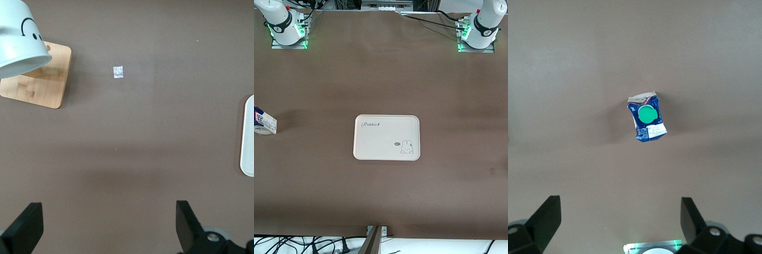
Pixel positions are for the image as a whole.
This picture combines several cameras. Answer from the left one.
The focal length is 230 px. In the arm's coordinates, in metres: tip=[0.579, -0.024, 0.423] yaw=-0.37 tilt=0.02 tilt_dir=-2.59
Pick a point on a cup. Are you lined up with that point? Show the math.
Cup: at (7, 37)
Spot straight below the gripper: (123, 127)
Error right in the picture ≈ -0.141 m
Error up in the picture ≈ 0.160 m
Picture right, in the arm's axes = (cos(yaw), sin(yaw)) = (cos(-0.37), sin(-0.37)) = (0.932, -0.362)
Picture up, in the arm's axes = (-sin(yaw), cos(yaw)) = (0.362, 0.932)
Move = error right × picture right + error up × picture up = -0.141 × (0.932, -0.362) + 0.160 × (0.362, 0.932) = (-0.073, 0.200) m
New position = tip + move = (0.579, -0.024) + (-0.073, 0.200) = (0.506, 0.176) m
Distance to move = √((-0.073)² + 0.200²) = 0.213 m
Lined up (within 0.02 m)? 0.213 ≥ 0.02, so no
